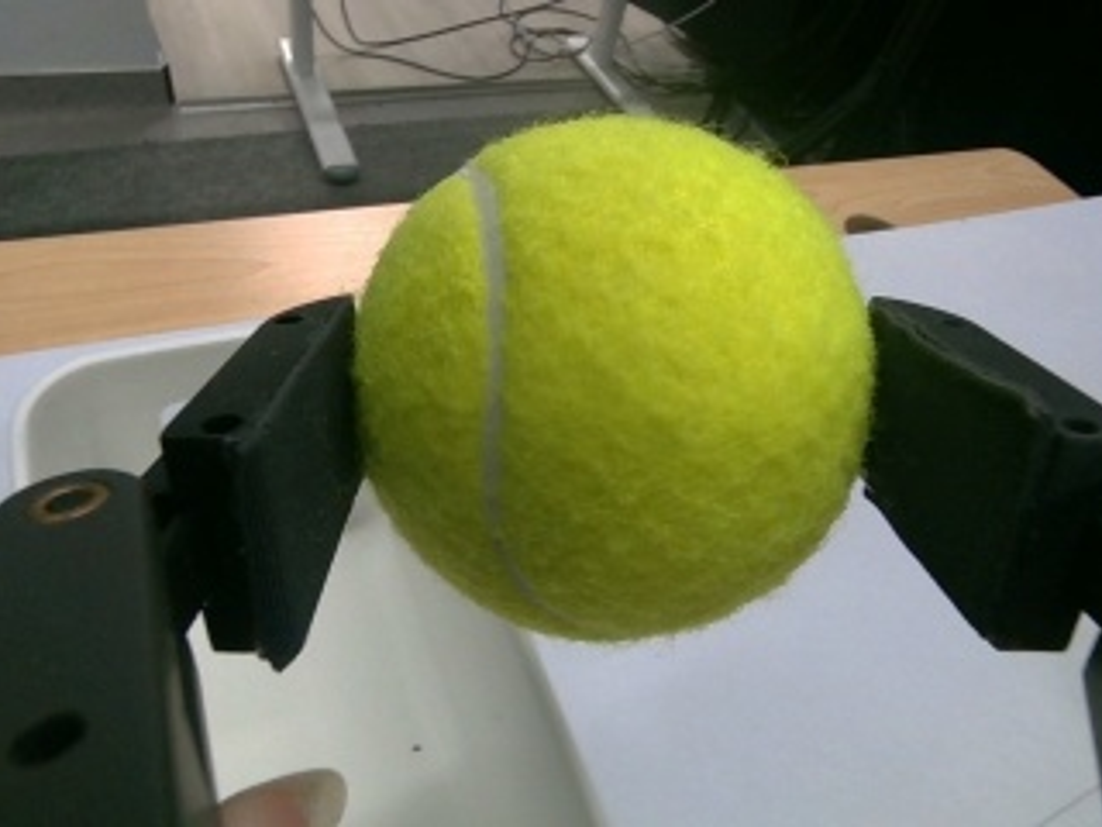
[request] need width of the tennis ball
Reply in plain English.
[reply] The estimated width of the tennis ball is 65 millimeters.
[request] Compute the depth of the tennis ball in camera coordinates. Reply in plain English.
[reply] From where the picture was taken, the tennis ball is about 79 millimeters away.
